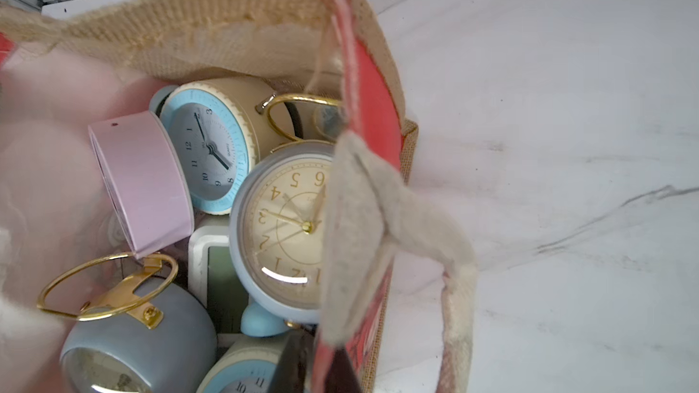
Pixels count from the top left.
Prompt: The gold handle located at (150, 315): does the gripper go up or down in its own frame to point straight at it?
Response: down

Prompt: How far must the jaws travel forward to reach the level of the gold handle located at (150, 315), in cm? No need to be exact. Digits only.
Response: 7

